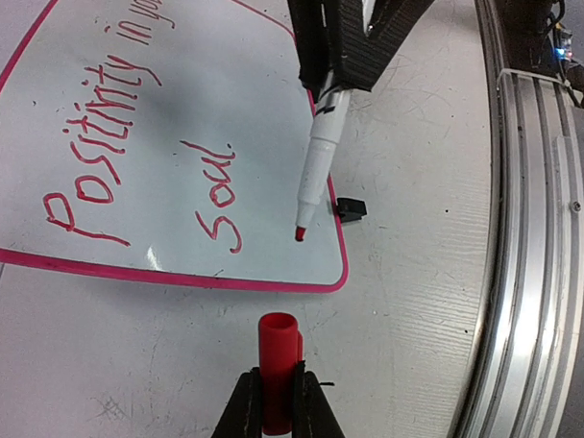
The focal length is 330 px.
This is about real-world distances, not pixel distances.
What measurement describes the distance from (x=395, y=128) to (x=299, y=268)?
200 millimetres

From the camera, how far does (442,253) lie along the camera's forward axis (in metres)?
0.276

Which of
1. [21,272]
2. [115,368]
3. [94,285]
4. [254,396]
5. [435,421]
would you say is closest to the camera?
[254,396]

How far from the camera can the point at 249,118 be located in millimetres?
260

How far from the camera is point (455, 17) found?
1.231ft

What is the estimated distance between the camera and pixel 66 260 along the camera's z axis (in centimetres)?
13.3

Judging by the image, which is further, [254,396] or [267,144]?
[267,144]

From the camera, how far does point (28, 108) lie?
14.1 centimetres

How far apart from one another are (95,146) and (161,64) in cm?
9.7

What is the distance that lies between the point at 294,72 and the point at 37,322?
49.5 centimetres

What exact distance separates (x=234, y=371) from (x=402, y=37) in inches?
11.52

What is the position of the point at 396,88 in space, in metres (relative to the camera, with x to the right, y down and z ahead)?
(0.124, -0.153, 0.352)

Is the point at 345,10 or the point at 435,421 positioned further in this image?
the point at 435,421

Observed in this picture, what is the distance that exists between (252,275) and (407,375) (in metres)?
0.164

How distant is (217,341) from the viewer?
0.977ft

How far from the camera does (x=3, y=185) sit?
0.397 feet

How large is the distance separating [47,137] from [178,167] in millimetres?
85

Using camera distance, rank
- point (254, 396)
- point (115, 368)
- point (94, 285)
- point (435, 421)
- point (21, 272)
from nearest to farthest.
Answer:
point (254, 396) → point (435, 421) → point (115, 368) → point (94, 285) → point (21, 272)

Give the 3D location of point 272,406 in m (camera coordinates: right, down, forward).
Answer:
(-0.005, 0.047, 0.072)

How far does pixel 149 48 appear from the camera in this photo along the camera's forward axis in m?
0.219

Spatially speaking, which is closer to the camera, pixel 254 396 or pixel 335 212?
pixel 254 396

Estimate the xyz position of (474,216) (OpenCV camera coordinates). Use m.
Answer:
(0.175, -0.002, 0.279)

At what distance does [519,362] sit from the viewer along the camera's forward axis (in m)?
0.214
